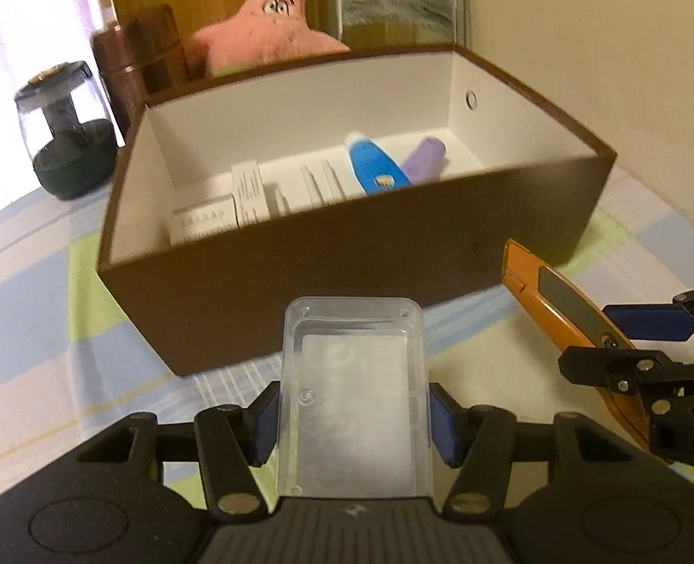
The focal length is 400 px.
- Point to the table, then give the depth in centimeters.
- (22,328), 28.6 centimetres
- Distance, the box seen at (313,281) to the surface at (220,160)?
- 25.1 centimetres
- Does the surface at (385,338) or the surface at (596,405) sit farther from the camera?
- The surface at (596,405)
